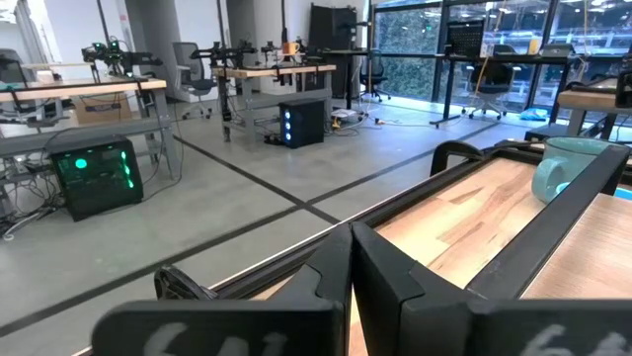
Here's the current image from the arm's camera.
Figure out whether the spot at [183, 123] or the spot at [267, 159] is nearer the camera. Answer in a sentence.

Comparing the spot at [267, 159] with the spot at [183, 123], the nearer to the camera is the spot at [267, 159].

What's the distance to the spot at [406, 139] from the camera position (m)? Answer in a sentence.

The distance between the camera and the spot at [406, 139] comes out to 3.82 m.

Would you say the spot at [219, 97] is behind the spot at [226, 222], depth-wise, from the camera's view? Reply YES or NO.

YES.

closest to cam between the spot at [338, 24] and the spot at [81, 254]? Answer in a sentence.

Comparing the spot at [338, 24] with the spot at [81, 254], the nearer to the camera is the spot at [81, 254].

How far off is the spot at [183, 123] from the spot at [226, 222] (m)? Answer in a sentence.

The direct distance between the spot at [226, 222] and the spot at [183, 123] works out to 3.08 m.

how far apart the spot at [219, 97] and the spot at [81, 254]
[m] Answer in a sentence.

The distance of the spot at [219, 97] from the spot at [81, 254] is about 2.31 m.

